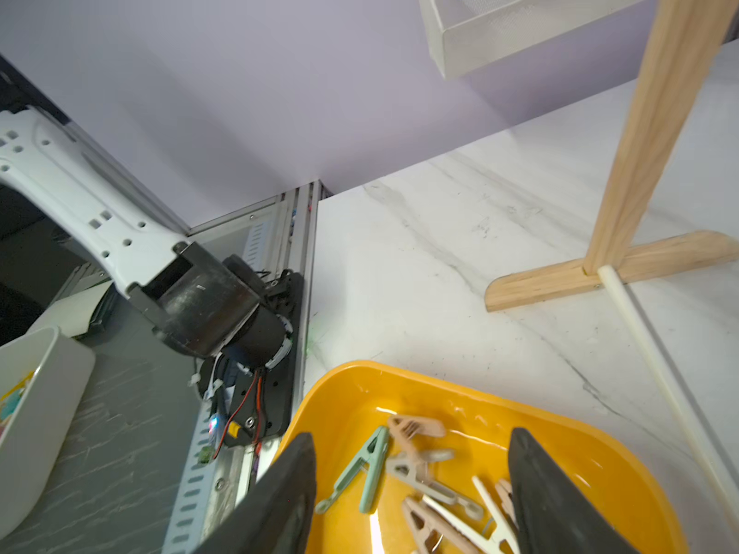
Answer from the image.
Would moving the gripper 10 centimeters in its pointing direction leave it still before the white clothespin @ [504, 535]? Write 1 for yes and 0 for no. 0
Looking at the image, is the white rod @ [710, 460] situated on the gripper's left or right? right
Would the jaws have to travel up or down in the wrist-cam image to be aimed directly at the white rod @ [710, 460]? down
For the tool to point directly at the white clothespin @ [504, 535], does it move up or down in the camera picture? down
How far in front of the tool tip does the white rod @ [710, 460] sit along the approach axis, ignoring sideways offset? No need to be exact. 7 centimeters
How far do I need to slide sideways to line up with the white clothespin @ [504, 535]? No need to be exact. right 6 centimeters
